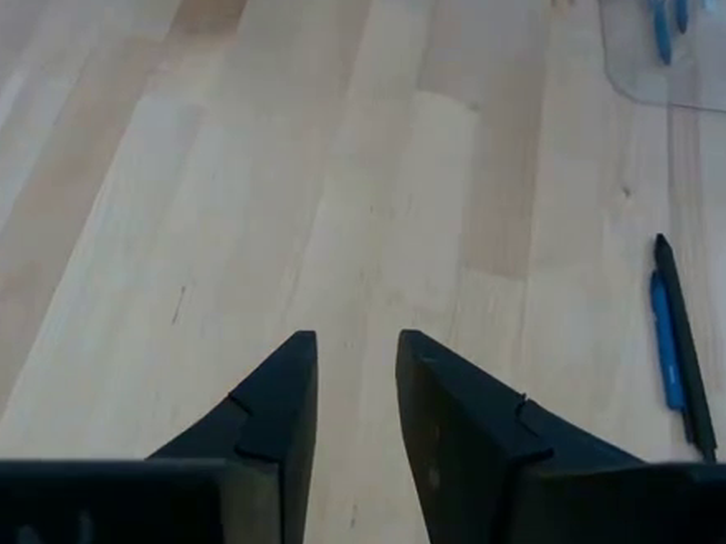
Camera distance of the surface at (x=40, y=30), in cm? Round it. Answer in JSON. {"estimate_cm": 37}
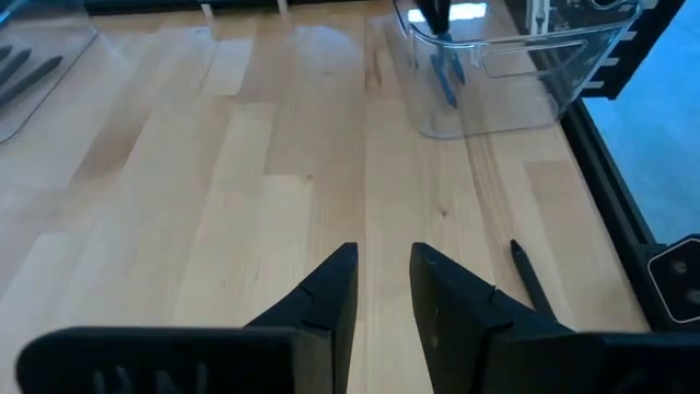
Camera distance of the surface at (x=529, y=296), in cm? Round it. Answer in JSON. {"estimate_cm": 25}
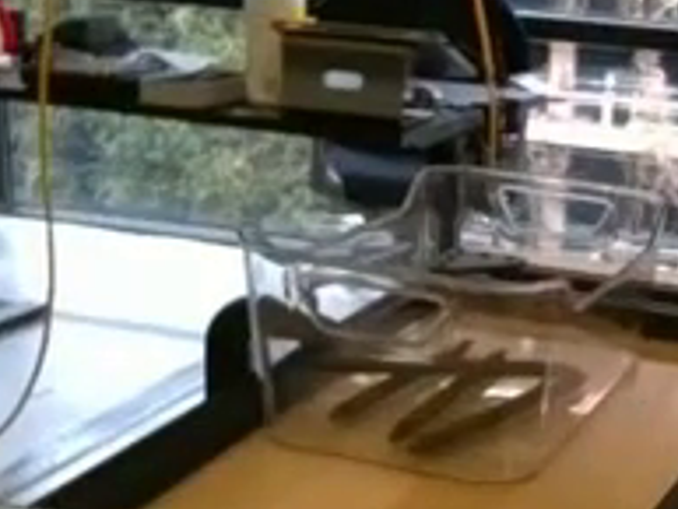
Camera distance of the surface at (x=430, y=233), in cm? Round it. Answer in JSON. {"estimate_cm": 89}
